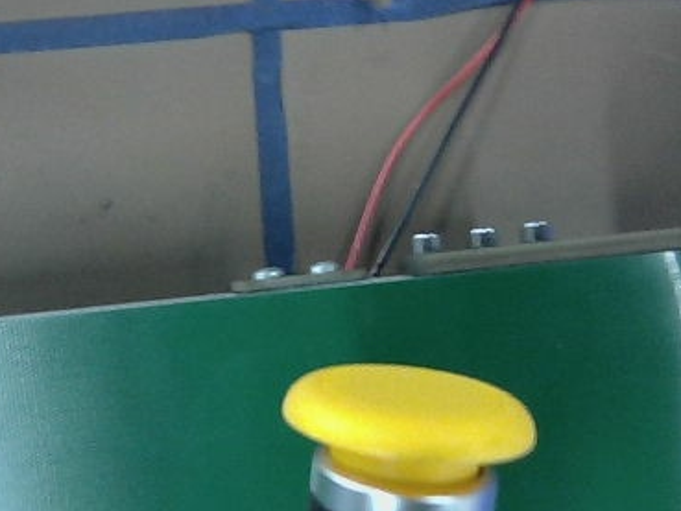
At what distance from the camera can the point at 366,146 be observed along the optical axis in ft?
0.929

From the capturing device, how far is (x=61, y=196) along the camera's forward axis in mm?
277

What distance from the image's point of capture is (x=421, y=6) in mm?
284

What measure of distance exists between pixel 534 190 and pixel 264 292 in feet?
0.380

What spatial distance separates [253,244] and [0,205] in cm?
8.3

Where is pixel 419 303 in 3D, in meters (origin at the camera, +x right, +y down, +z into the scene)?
(0.020, 0.012, 0.214)

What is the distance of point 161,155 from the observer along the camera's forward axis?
27.9 cm

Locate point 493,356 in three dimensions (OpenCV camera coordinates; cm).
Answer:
(3.9, 2.6, 21.6)

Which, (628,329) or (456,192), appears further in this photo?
(456,192)

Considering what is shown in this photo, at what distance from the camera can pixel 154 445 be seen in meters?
0.211

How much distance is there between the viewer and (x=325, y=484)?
0.457 ft

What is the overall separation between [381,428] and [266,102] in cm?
16.6

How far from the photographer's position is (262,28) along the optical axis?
281 millimetres

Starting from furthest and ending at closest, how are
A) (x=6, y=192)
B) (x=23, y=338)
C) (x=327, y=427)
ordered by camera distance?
(x=6, y=192)
(x=23, y=338)
(x=327, y=427)

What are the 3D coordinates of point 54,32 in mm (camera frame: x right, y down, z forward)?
(-92, -72, 277)

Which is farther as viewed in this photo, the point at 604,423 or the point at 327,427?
the point at 604,423

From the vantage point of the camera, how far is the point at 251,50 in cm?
28.1

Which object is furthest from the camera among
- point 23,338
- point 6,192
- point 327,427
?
point 6,192

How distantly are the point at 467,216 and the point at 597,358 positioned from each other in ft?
0.266

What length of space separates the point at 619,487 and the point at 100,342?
13.7cm

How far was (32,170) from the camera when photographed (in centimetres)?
27.6

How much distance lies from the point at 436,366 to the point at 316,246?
8.0 centimetres

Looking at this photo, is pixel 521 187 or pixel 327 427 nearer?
pixel 327 427
